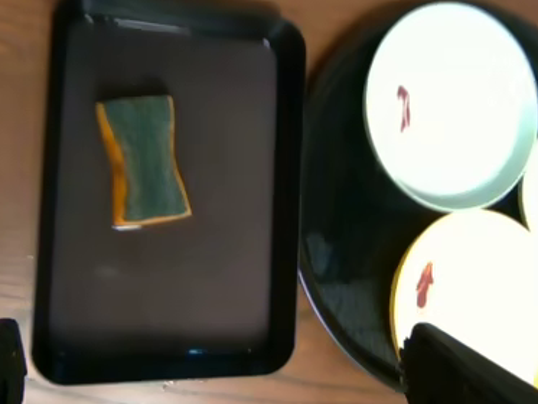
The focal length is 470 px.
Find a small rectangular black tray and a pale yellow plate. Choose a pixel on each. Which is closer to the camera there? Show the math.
Small rectangular black tray: at (168, 296), depth ≈ 36.5 cm
Pale yellow plate: at (488, 293), depth ≈ 42.5 cm
Depths: 36.5 < 42.5
Closer to the camera: small rectangular black tray
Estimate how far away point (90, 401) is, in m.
0.35
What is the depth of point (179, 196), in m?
0.34
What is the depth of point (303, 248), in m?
0.38
